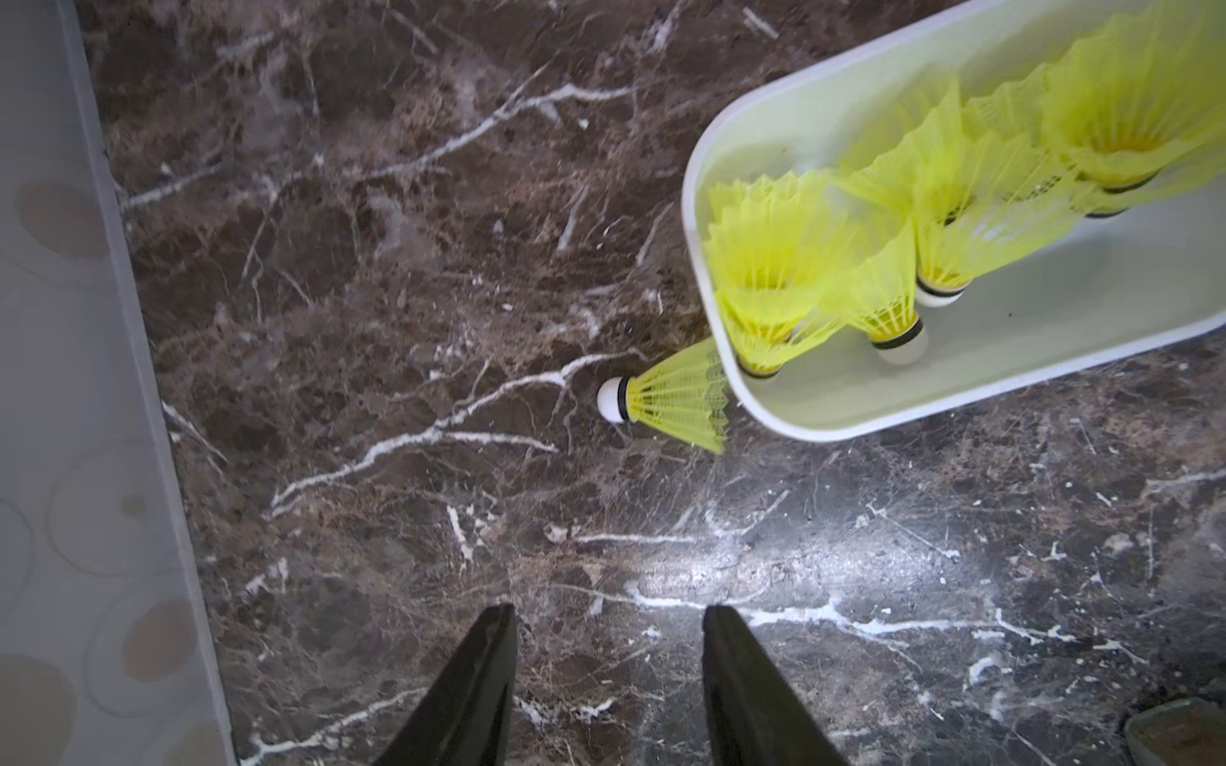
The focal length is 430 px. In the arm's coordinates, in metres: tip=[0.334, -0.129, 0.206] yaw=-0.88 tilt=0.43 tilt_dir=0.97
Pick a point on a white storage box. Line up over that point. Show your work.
White storage box: at (1028, 309)
Where the gripper would land: (643, 444)
Gap right in the image ≈ 0.225 m
Gap up in the image ≈ 0.080 m
Image right, in the arm's axes = (cos(yaw), sin(yaw)) = (cos(-0.88), sin(-0.88)) = (0.637, -0.771)
Image up, in the arm's axes = (-sin(yaw), cos(yaw)) = (0.771, 0.637)
Move = gap right × image right + gap up × image up = 0.225 × (0.637, -0.771) + 0.080 × (0.771, 0.637) = (0.205, -0.123) m
New position = tip + move = (0.334, -0.129) + (0.205, -0.123) = (0.539, -0.252) m
Distance to move = √(0.205² + (-0.123)²) = 0.239 m
Lined up to begin with (within 0.02 m)? 0.239 ≥ 0.02, so no
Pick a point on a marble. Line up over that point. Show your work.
Marble: at (398, 177)
Where the gripper would land: (643, 444)
Gap right in the image ≈ -0.168 m
Gap up in the image ≈ 0.172 m
Image right, in the arm's axes = (cos(yaw), sin(yaw)) = (cos(-0.88), sin(-0.88)) = (0.637, -0.771)
Image up, in the arm's axes = (-sin(yaw), cos(yaw)) = (0.771, 0.637)
Move = gap right × image right + gap up × image up = -0.168 × (0.637, -0.771) + 0.172 × (0.771, 0.637) = (0.026, 0.239) m
New position = tip + move = (0.334, -0.129) + (0.026, 0.239) = (0.360, 0.110) m
Distance to move = √(0.026² + 0.239²) = 0.240 m
Lined up to begin with (within 0.02 m)? 0.240 ≥ 0.02, so no
